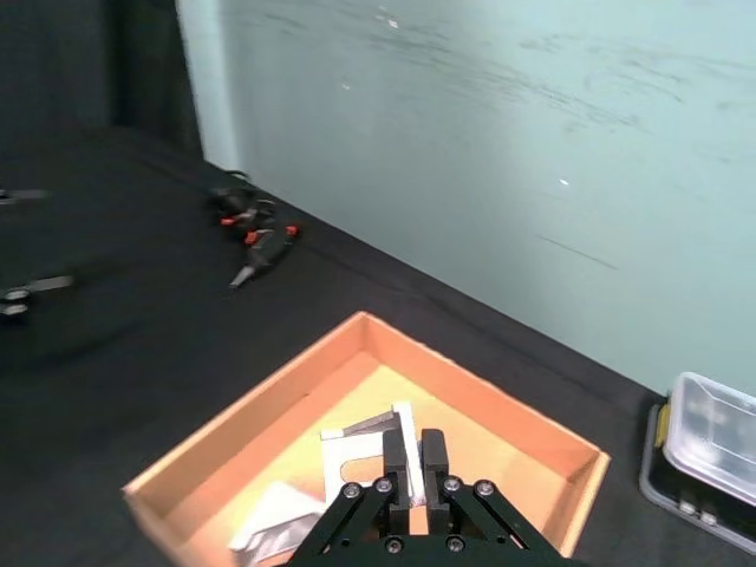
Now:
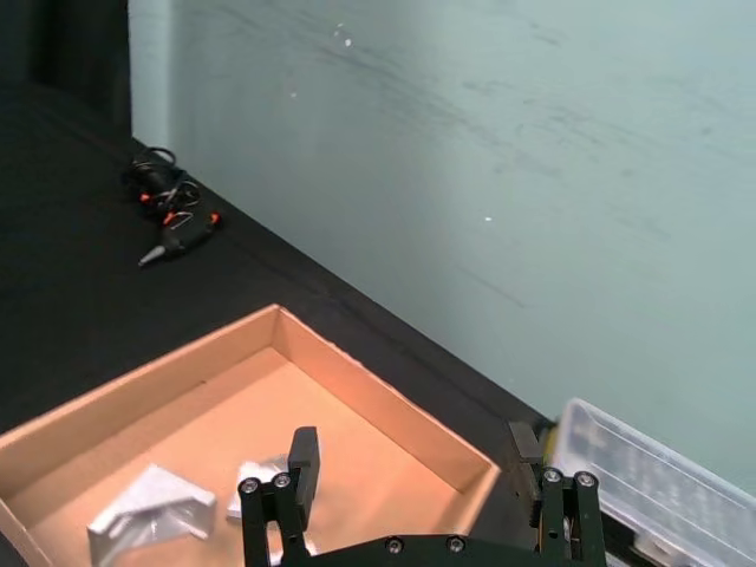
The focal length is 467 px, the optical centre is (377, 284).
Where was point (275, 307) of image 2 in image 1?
[362, 315]
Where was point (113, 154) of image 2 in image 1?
[192, 182]
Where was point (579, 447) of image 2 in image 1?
[695, 424]
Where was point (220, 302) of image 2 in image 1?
[309, 313]
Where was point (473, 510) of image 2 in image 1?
[586, 501]
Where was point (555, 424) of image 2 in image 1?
[667, 401]
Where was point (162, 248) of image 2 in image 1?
[251, 268]
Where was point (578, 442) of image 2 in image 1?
[693, 419]
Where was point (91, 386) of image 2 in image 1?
[210, 410]
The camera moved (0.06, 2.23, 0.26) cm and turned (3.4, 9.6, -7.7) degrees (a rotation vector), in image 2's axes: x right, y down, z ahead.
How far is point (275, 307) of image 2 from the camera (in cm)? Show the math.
In image 1: (362, 315)
Lens distortion: small
Corrected for the turn = (362, 315) rotated by (-3.4, -9.6, 7.7) degrees = (276, 336)
Parallax in y = 336 - 307 = 29 px
Pixels from centre = 336 - 284 = 52 px
Depth = (focal length * move down - pixels from centre * move ahead) / parallax = (467 * 2.23 - 52 * 0.26) / 29 = (1041.41 - 13.52) / 29 = 1027.89 / 29 = 35.4 cm
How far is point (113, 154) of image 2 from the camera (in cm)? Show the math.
In image 1: (192, 182)
Lens distortion: small
Corrected for the turn = (192, 182) rotated by (-3.4, -9.6, 7.7) degrees = (113, 173)
Parallax in y = 173 - 154 = 19 px
Pixels from centre = 173 - 284 = -111 px
Depth = (focal length * move down - pixels from centre * move ahead) / parallax = (467 * 2.23 - (-111) * 0.26) / 19 = (1041.41 - (-28.86)) / 19 = 1070.27 / 19 = 56.3 cm
